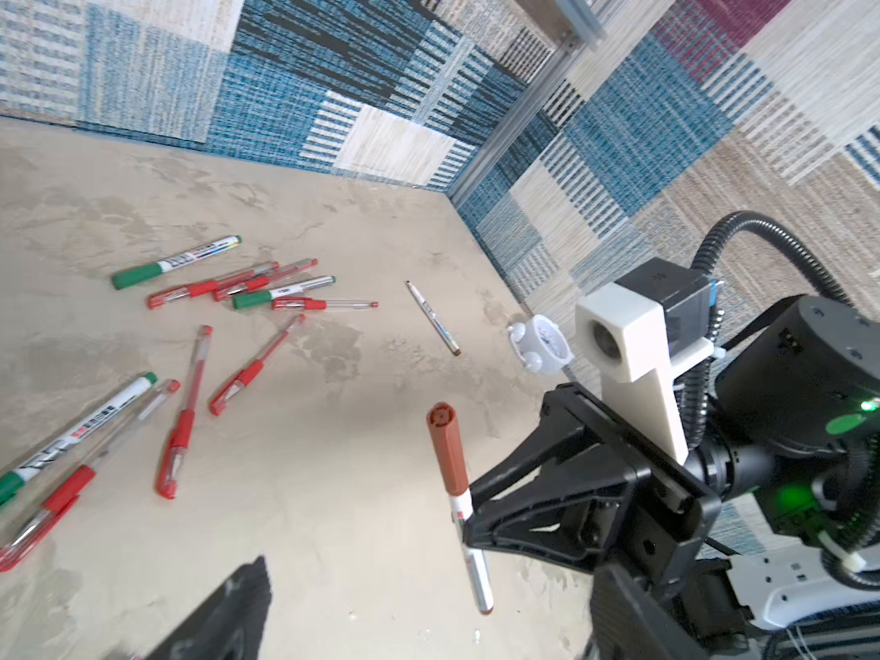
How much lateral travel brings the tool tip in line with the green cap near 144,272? Around 0.249 m to the left.
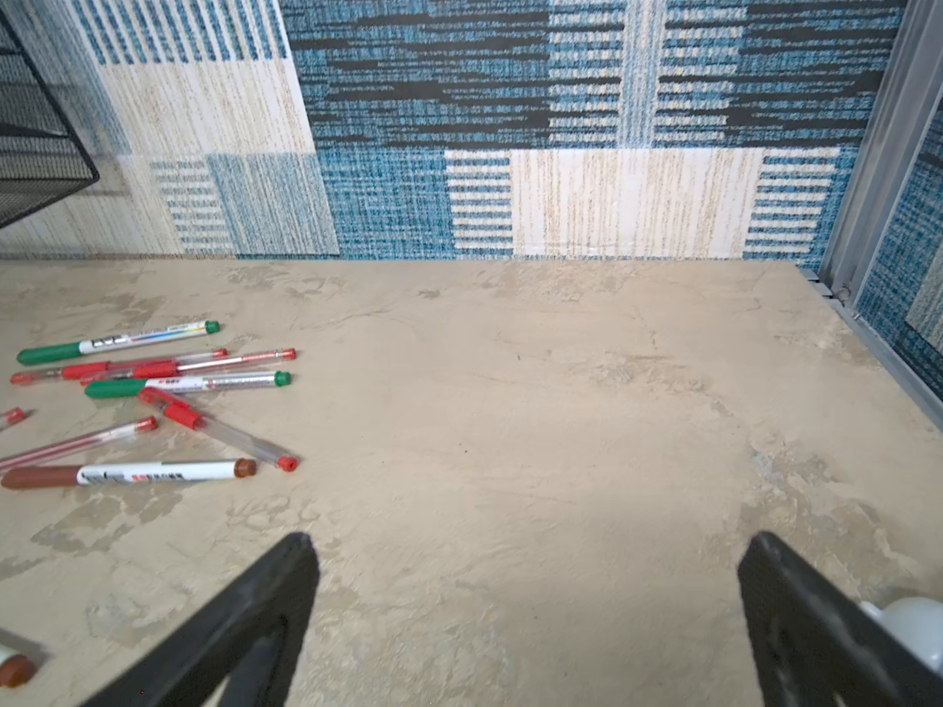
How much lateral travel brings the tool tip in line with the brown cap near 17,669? Around 0.214 m to the left.
